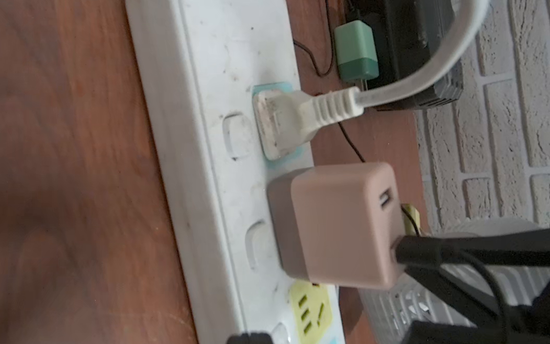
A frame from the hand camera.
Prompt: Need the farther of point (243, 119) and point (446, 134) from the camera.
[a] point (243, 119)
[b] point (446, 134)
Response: b

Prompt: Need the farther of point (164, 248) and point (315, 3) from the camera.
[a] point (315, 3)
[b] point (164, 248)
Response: a

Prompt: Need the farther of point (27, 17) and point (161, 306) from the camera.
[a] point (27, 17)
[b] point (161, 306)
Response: b

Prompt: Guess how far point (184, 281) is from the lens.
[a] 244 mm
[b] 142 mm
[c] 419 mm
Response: b

